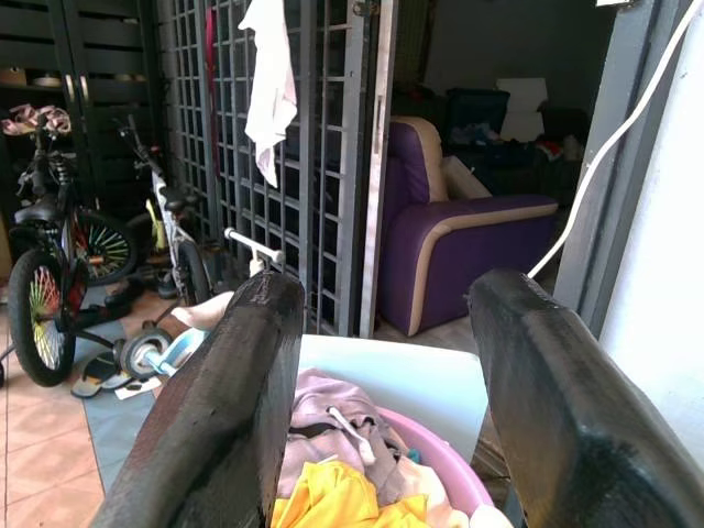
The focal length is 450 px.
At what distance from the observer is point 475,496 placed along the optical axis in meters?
0.447

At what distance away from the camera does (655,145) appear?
2.295 ft

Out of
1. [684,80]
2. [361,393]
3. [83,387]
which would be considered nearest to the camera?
[361,393]

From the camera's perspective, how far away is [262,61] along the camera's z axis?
1299mm

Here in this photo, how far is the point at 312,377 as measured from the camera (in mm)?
545

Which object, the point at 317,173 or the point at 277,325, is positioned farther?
the point at 317,173

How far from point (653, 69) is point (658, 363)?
0.477 meters

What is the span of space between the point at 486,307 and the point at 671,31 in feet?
2.547

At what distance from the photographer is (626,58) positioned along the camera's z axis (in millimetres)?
669

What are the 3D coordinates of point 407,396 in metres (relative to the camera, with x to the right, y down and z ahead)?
(0.072, 0.178, 0.580)

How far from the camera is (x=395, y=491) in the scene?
420 mm

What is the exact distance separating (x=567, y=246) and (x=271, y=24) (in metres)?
0.989

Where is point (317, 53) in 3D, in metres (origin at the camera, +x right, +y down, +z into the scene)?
(-0.102, -0.604, 1.302)

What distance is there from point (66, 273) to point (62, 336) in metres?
0.212

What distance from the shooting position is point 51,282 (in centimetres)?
146.3

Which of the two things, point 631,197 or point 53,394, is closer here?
point 631,197

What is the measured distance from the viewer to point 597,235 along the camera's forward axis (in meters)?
0.755

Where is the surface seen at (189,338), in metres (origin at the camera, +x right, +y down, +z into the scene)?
(-0.516, 0.250, 1.415)

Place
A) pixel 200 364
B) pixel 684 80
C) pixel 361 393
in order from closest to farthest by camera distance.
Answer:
pixel 200 364, pixel 361 393, pixel 684 80

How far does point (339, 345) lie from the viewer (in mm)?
586

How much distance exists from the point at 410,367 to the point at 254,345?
1.751 ft

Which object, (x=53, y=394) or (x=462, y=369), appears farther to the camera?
(x=53, y=394)

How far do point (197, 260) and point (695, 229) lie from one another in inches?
56.04
